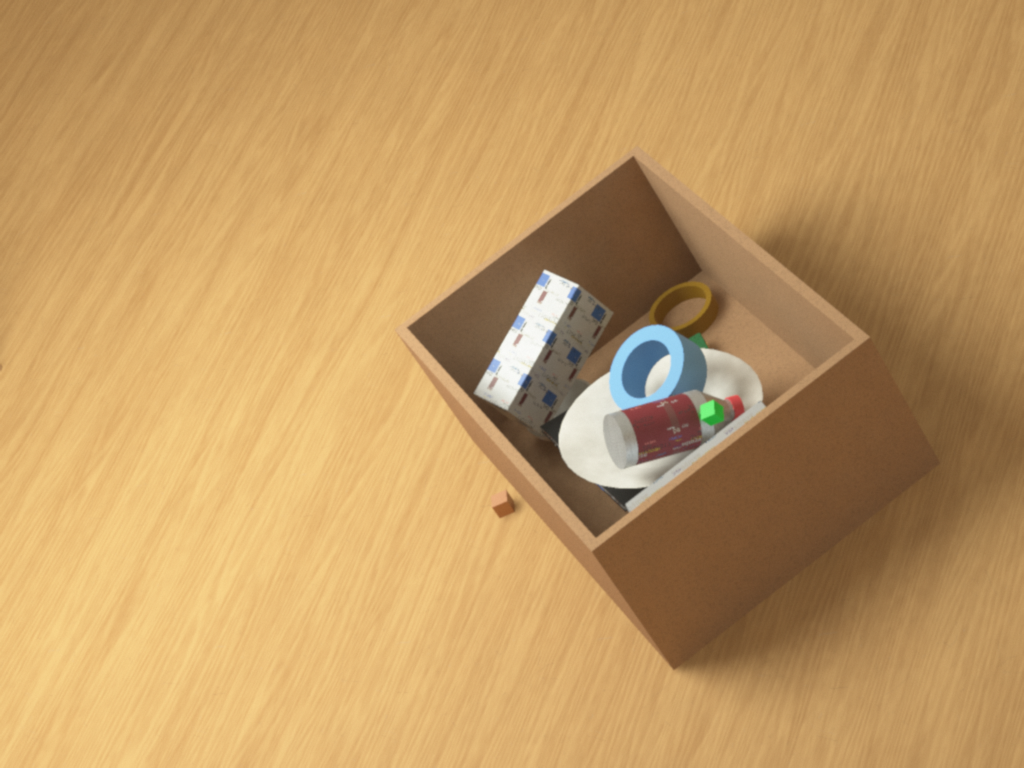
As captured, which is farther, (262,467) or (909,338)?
(262,467)

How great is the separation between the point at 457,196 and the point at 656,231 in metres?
0.554

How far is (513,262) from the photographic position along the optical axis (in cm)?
359.8

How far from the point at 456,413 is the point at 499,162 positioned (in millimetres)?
655

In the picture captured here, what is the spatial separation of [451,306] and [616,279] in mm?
239

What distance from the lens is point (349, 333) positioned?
4.028 m

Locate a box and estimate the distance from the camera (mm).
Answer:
(543, 352), 3524 mm

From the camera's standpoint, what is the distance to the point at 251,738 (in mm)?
3502

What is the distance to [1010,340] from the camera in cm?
334.9

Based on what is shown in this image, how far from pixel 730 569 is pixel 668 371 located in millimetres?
349

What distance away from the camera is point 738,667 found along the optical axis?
318.3 centimetres

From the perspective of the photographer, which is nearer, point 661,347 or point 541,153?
point 661,347

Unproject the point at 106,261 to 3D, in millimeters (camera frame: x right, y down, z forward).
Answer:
(-662, -200, 4501)

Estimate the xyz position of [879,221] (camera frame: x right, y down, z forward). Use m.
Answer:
(0.484, -0.214, 3.628)

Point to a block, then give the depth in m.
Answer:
(502,504), 3.557 m

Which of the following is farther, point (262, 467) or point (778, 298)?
point (262, 467)

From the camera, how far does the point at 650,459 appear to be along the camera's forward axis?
3.275 m

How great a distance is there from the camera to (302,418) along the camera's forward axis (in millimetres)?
3935

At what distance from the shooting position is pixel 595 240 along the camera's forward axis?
3.635m
